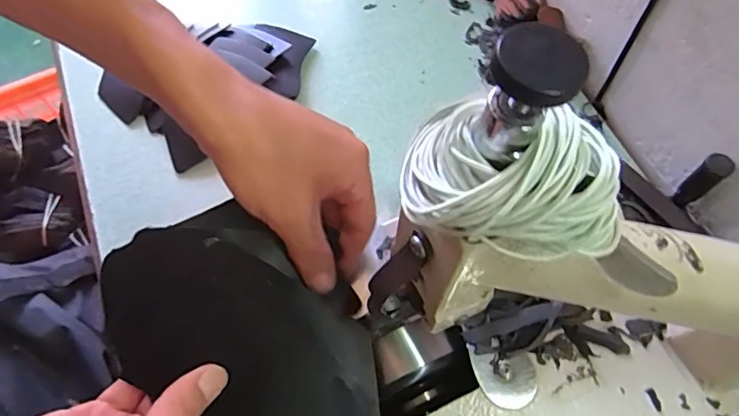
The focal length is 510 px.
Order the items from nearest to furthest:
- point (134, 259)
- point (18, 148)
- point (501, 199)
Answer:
point (501, 199) < point (134, 259) < point (18, 148)

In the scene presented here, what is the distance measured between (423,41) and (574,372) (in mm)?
452

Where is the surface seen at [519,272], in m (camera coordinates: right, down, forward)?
(0.061, 0.026, 0.207)

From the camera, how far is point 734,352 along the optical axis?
0.893 ft

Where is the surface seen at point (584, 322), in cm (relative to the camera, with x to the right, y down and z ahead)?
(13.5, 7.2, 31.9)

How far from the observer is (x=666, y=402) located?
30.0 centimetres

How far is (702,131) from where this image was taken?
19.21 inches

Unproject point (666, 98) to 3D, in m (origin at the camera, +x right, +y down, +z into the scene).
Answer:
(0.304, -0.112, 0.517)

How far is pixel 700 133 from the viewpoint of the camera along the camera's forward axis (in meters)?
0.491

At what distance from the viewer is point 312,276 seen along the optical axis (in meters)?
0.299

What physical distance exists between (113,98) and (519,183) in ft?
1.786

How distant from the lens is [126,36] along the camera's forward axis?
25.8cm

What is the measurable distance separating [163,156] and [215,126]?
0.995 feet

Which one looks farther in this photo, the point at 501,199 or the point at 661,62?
the point at 661,62

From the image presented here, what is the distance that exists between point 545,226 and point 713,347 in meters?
0.202

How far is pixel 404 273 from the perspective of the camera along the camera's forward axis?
22.1cm

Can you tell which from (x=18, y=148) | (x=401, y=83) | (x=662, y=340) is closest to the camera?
(x=662, y=340)

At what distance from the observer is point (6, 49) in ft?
5.700

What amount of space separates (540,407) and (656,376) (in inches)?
3.02

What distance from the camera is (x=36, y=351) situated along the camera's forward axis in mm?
433

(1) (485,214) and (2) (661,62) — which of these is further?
(2) (661,62)

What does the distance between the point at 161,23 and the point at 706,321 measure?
29.4cm

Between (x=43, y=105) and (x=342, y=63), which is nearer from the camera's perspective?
(x=342, y=63)
